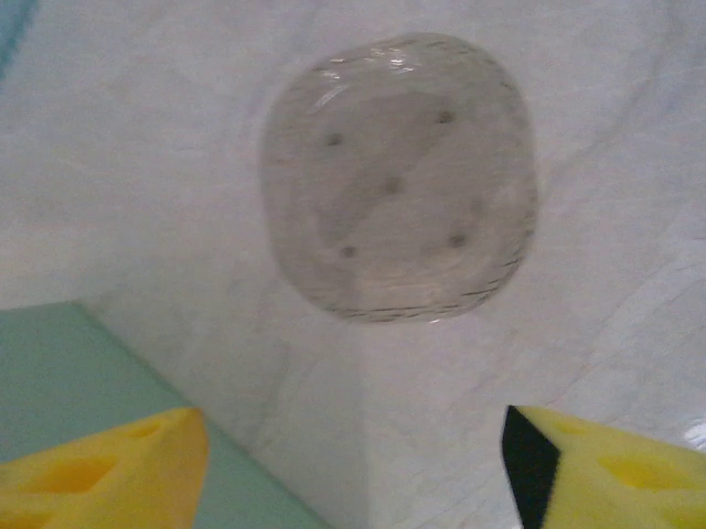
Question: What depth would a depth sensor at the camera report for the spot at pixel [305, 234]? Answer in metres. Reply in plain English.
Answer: Close to 0.263m.

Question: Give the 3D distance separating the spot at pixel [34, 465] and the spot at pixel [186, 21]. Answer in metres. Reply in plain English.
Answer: roughly 0.283m

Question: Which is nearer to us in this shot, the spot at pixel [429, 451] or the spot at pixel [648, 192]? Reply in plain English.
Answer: The spot at pixel [648, 192] is closer.

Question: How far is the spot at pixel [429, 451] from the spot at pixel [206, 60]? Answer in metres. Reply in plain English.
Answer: Estimated: 0.276m.

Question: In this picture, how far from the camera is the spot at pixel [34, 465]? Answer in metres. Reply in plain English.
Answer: That's 0.066m.

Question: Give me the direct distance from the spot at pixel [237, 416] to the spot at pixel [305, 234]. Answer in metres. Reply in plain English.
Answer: About 0.136m.

